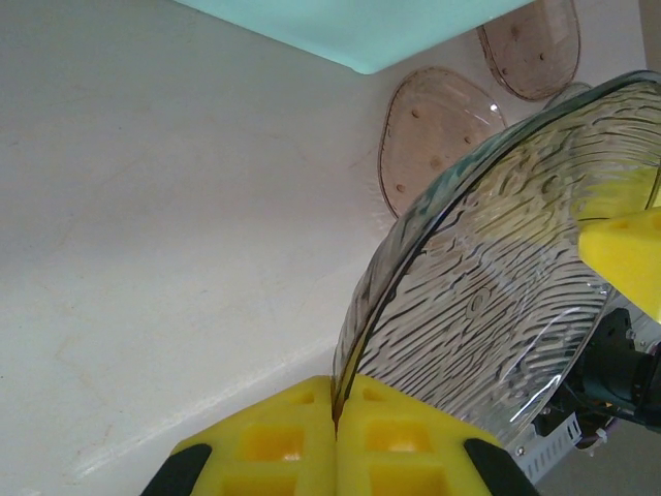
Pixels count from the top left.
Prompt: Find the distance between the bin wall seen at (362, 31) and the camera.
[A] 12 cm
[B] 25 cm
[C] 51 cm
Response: [B]

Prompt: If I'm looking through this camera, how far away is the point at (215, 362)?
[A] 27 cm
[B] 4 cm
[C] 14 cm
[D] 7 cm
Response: [A]

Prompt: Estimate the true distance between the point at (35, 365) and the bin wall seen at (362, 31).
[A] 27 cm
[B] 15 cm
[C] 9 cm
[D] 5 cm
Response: [A]

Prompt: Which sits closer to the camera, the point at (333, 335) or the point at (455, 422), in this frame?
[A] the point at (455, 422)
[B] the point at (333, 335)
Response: [A]

